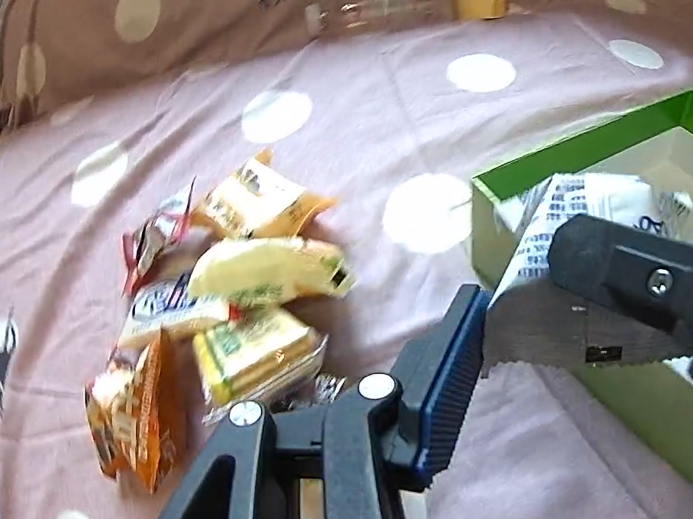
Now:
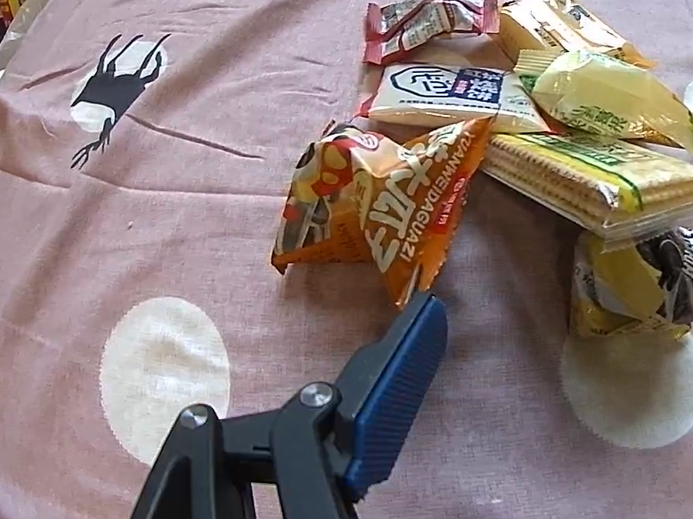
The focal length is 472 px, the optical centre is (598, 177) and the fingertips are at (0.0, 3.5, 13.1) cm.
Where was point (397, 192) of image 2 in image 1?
[121, 415]
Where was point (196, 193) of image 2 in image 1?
[59, 433]
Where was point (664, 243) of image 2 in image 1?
[289, 404]
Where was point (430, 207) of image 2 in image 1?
[146, 417]
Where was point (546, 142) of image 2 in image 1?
[215, 336]
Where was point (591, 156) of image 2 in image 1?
[225, 345]
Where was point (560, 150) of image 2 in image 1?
[213, 345]
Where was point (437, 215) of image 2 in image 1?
[152, 422]
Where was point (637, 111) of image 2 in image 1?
[285, 275]
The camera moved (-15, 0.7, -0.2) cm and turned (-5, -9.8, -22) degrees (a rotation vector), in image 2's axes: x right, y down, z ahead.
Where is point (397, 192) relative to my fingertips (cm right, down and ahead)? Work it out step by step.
Match in image 1: (121, 415)
Lens distortion: too large to triangulate
Depth by eye ≈ 14.8 cm
Right of the camera ≈ -6.8 cm
Down from the camera ≈ 0.5 cm
Offset = (right, down, depth) − fingertips = (-6.8, 0.5, 14.8) − (0.0, 3.5, 13.1) = (-6.8, -3.0, 1.7) cm
Would the fingertips close on that exact spot? no
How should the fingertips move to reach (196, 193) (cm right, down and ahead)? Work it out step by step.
Match in image 1: (59, 433)
Lens distortion: too large to triangulate
Depth by eye ≈ 16.0 cm
Right of the camera ≈ -18.8 cm
Down from the camera ≈ 0.7 cm
Offset = (right, down, depth) − fingertips = (-18.8, 0.7, 16.0) − (0.0, 3.5, 13.1) = (-18.8, -2.8, 2.9) cm
Would the fingertips close on that exact spot? no
